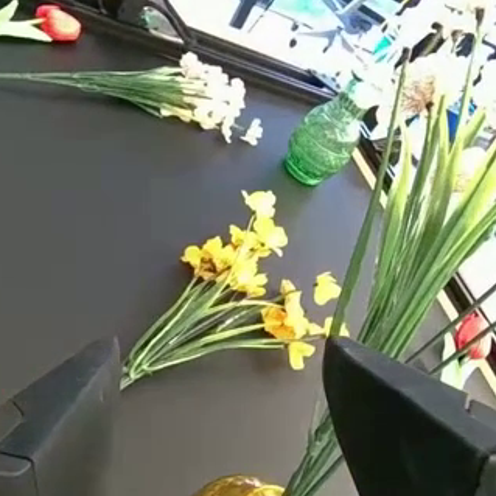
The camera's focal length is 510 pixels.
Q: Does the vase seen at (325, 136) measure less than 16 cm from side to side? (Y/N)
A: Y.
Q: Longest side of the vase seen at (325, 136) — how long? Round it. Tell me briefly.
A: About 11 cm, I think.
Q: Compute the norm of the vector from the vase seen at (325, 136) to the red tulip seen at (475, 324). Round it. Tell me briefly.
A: roughly 26 cm
